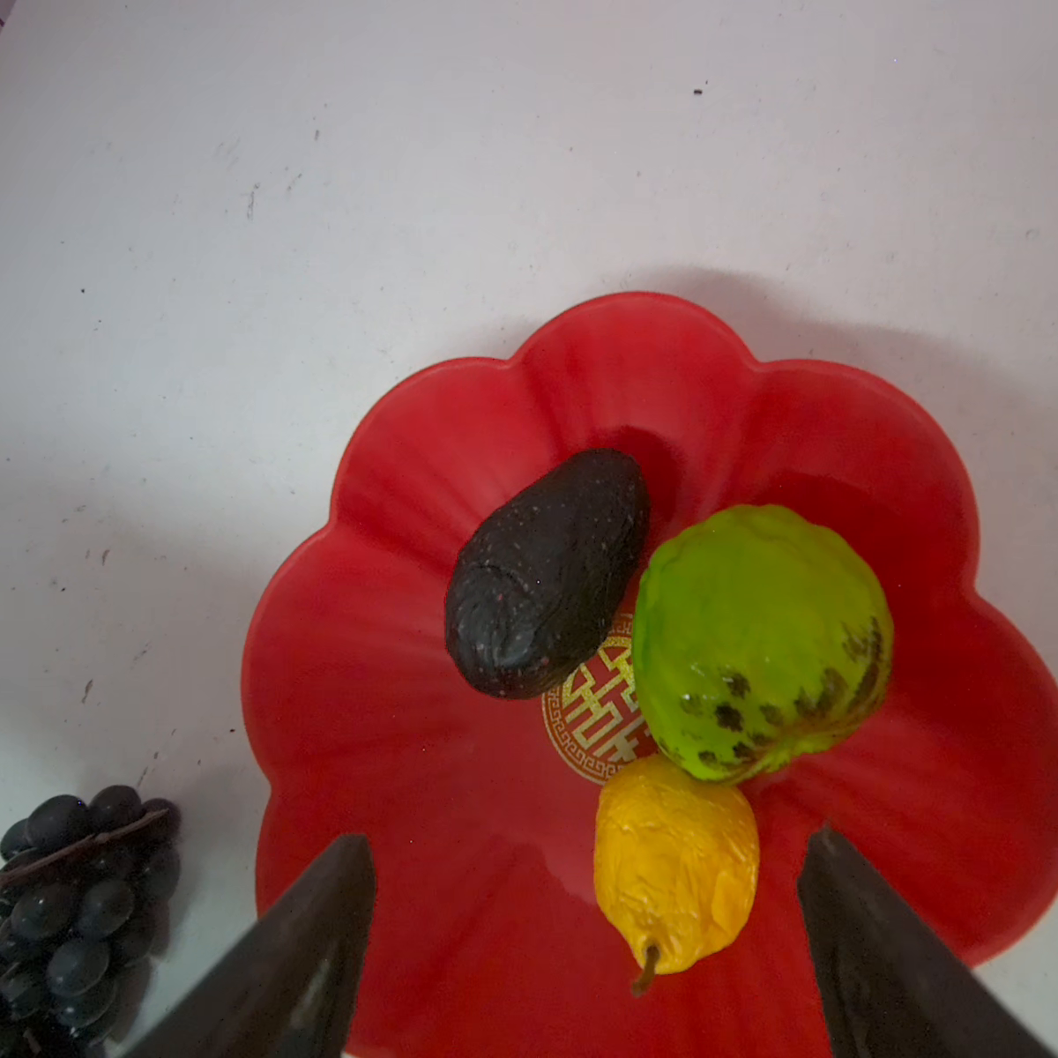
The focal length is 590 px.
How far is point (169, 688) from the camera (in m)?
0.285
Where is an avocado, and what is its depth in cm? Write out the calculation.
Pixel: (547, 573)
Edge pixels: (487, 695), (599, 449)
Span in pixels = sqrt((599 - 487)^2 + (695 - 449)^2) = 270 px
Actual span ≈ 8.7 cm
Depth = focal length * actual span / span in pixels = 590 * 8.7 / 270 = 19.0 cm
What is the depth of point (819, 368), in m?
0.183
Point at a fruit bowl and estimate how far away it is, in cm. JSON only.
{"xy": [967, 639], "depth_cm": 16.4}
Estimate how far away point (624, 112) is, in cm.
28.5
